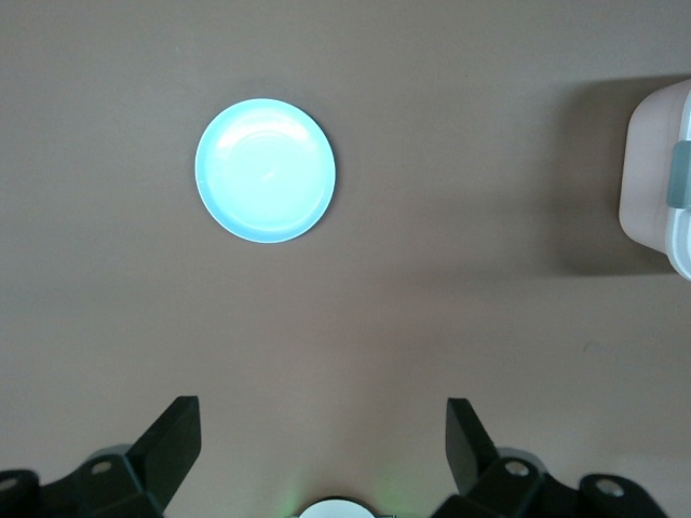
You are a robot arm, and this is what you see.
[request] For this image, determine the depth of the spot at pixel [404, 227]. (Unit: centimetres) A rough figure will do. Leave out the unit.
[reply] 58
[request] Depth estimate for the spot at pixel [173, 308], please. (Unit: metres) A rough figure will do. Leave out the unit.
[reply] 0.62
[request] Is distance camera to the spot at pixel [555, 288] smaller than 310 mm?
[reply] No
